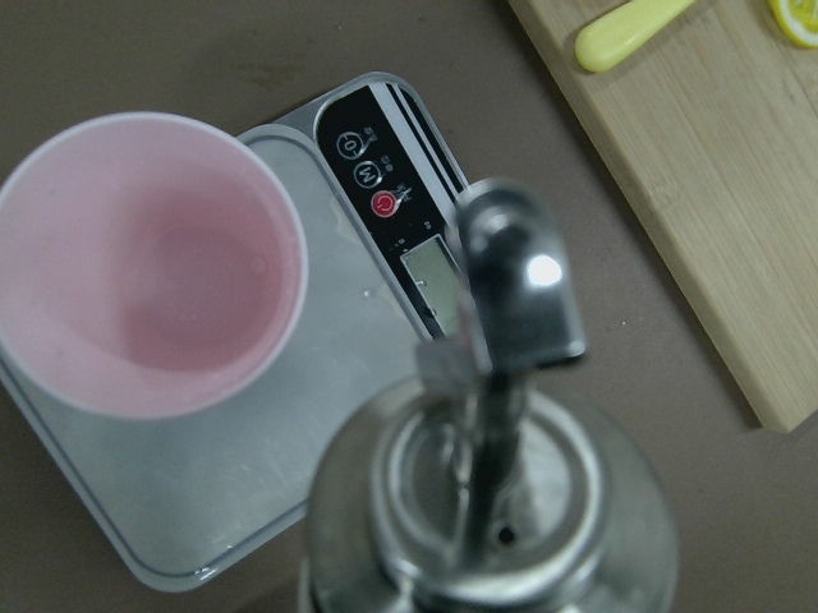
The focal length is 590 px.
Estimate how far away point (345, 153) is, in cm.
25.5
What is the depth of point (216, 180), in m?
0.178
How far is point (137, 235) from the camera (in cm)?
20.9
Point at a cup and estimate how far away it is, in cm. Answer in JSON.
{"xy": [155, 248], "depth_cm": 22.0}
